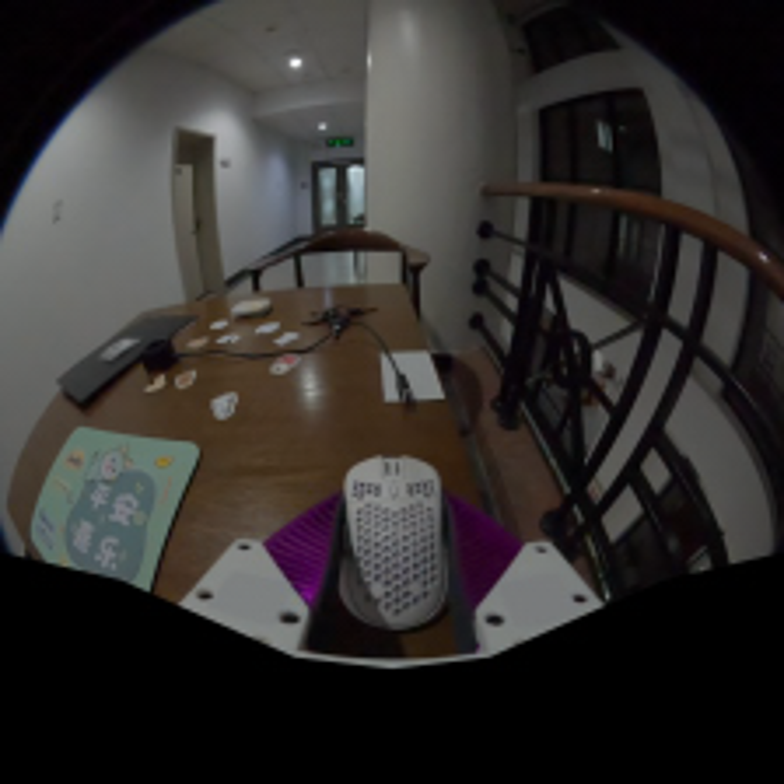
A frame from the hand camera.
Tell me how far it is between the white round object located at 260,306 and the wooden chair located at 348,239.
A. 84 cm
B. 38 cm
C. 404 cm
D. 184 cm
A. 84 cm

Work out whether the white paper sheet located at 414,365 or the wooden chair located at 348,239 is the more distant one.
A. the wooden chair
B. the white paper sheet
A. the wooden chair

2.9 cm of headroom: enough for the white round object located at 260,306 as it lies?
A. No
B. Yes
B. Yes

